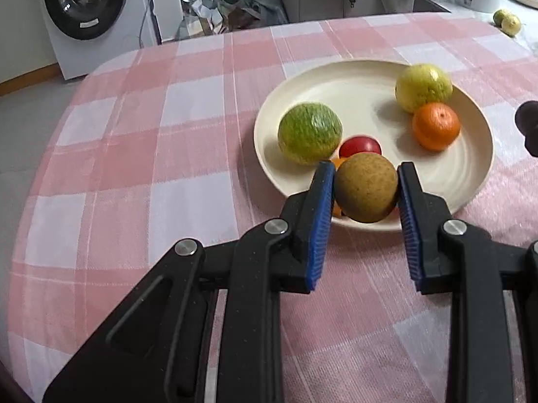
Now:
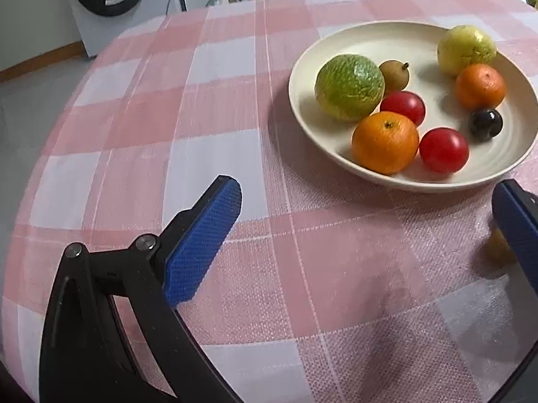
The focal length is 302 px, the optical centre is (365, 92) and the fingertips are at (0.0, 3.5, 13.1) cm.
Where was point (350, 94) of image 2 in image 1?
[308, 143]
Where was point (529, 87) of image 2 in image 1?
[484, 120]
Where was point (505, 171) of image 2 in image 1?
[461, 205]
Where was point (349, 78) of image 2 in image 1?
[306, 128]
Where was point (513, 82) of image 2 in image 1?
[470, 115]
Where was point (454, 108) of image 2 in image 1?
[410, 146]
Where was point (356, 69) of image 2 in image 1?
[313, 119]
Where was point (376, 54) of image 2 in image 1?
[337, 94]
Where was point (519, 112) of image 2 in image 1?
[474, 145]
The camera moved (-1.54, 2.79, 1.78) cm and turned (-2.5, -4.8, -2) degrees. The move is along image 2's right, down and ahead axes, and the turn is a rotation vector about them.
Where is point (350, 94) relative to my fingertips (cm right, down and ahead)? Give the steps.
Match in image 1: (308, 143)
Lens distortion: small
Corrected for the turn = (308, 143) rotated by (2.5, 4.8, 2) degrees = (333, 127)
Parallax in y = 127 - 94 = 33 px
Pixels from centre = 127 - 92 = 35 px
Depth = (focal length × move down - pixels from centre × move ahead) / parallax = (302 × 2.79 - 35 × 1.78) / 33 = (842.58 - 62.3) / 33 = 780.28 / 33 = 23.6 cm
Right of the camera = (x - centre x) × depth / focal length = (350 - 365) × 23.6 / 302 = -1.2 cm
Down from the camera = (y - centre y) × depth / focal length = (94 - 92) × 23.6 / 302 = 0.2 cm
From the fingertips = (right, down, depth) - fingertips = (-1.2, 0.2, 23.6) - (0.0, 3.5, 13.1) = (-1.2, -3.3, 10.5) cm
If I closed now, would that point be between the fingertips? no
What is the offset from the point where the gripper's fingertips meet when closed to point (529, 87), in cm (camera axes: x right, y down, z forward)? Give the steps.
Match in image 1: (484, 120)
Lens distortion: too large to triangulate
Depth ≈ 26.6 cm
Right of the camera ≈ 16.2 cm
Down from the camera ≈ -0.5 cm
From the fingertips = (right, down, depth) - fingertips = (16.2, -0.5, 26.6) - (0.0, 3.5, 13.1) = (16.2, -4.0, 13.5) cm
If I closed now, would that point be between the fingertips? no
